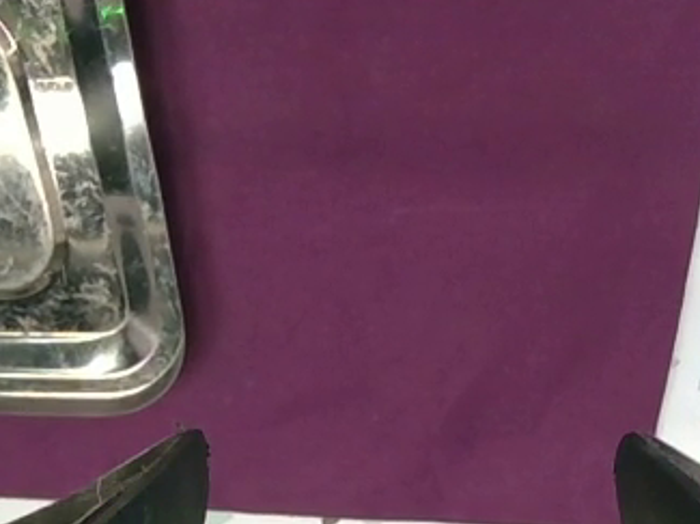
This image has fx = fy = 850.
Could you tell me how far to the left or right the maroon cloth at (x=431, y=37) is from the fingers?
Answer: 5 mm right
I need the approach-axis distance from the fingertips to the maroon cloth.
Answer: 114 mm
